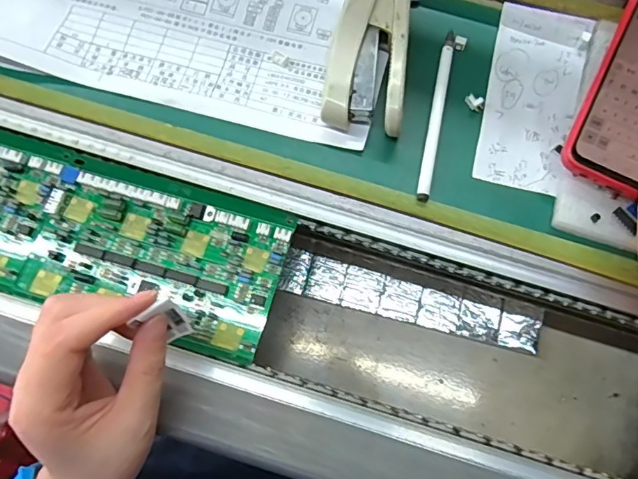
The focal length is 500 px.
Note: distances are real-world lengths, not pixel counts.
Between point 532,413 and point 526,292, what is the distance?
0.13 metres

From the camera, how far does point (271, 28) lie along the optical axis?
1.163 ft

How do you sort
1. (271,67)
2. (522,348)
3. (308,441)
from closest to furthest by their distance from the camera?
1. (308,441)
2. (271,67)
3. (522,348)

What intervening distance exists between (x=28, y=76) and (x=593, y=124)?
0.37 m

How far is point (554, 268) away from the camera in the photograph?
30.4 cm

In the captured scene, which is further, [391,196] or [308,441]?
[391,196]

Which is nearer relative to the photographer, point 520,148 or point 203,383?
point 203,383

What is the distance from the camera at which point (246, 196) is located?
0.33 m

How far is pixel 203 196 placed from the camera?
333 millimetres

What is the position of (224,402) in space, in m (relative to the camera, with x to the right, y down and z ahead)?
(-0.054, 0.094, 0.293)

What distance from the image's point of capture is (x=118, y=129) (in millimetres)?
337

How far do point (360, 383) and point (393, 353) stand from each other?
0.119 ft

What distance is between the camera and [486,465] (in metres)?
0.28

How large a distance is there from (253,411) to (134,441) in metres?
0.07

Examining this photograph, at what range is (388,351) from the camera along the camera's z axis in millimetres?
406

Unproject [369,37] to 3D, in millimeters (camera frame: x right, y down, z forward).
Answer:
(33, -131, 324)

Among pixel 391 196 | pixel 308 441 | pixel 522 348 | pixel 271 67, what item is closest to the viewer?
pixel 308 441

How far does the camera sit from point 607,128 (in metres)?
0.30

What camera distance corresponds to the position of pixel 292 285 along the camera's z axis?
416 mm

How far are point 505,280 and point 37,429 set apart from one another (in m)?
0.26

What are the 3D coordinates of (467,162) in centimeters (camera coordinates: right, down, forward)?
(9.8, -5.0, 32.4)

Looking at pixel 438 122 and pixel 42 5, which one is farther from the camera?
pixel 42 5

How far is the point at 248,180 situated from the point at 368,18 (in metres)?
0.13
